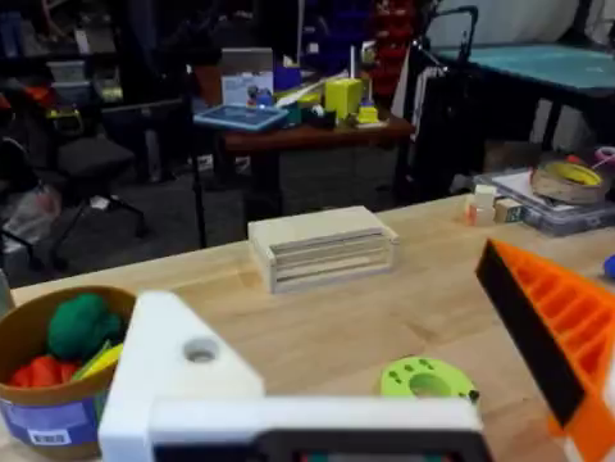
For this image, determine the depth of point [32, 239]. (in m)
That's 2.445 metres.
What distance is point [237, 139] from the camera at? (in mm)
The camera is 1553 millimetres from point [237, 139].
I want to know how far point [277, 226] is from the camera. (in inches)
Close to 26.2 inches.
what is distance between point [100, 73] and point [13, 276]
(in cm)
196.1 centimetres
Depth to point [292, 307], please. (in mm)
Its depth is about 586 millimetres.
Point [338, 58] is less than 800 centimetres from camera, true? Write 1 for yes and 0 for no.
1
